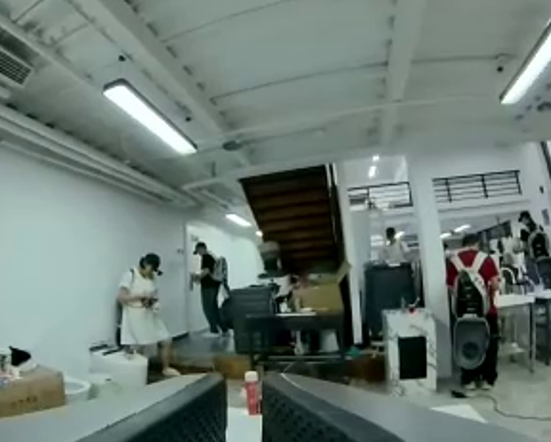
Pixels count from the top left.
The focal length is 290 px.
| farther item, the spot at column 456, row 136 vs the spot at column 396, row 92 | the spot at column 456, row 136 |
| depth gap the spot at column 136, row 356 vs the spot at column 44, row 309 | 0.5 m |
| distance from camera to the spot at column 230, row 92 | 2.4 m |
